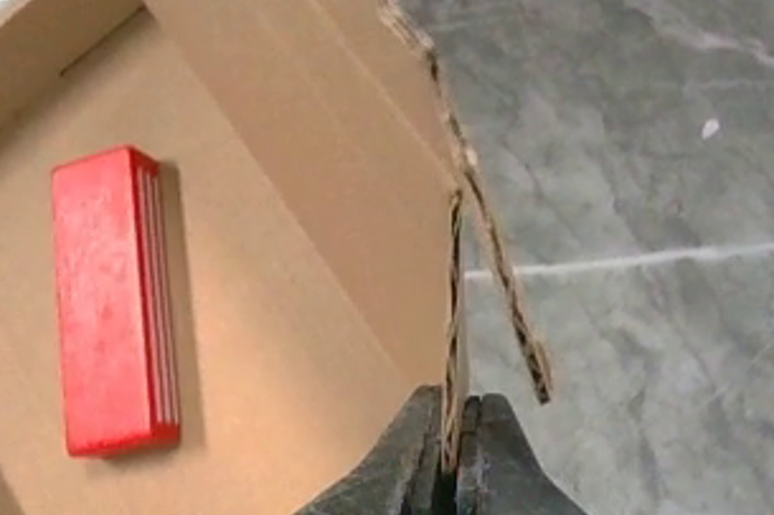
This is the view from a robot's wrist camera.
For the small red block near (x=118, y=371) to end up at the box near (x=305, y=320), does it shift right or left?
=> right
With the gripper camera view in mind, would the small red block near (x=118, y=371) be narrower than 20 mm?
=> no
